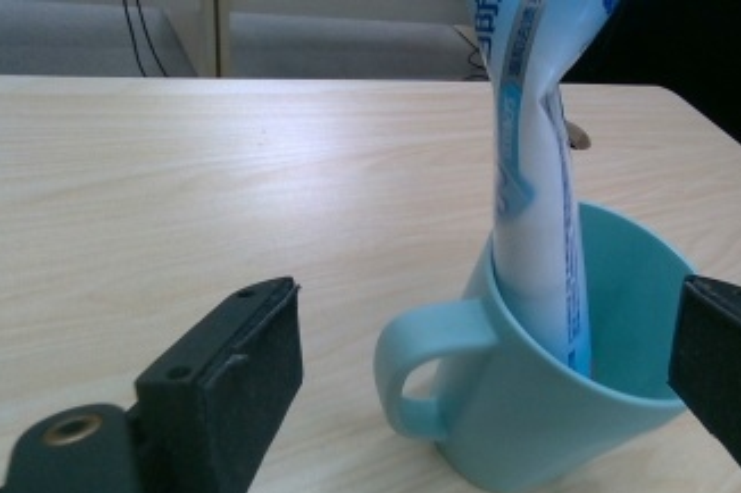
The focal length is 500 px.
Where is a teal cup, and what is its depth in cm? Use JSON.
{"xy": [521, 419], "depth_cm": 15.9}
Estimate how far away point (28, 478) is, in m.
0.05
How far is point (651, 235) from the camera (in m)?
0.19
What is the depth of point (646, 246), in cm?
19.5
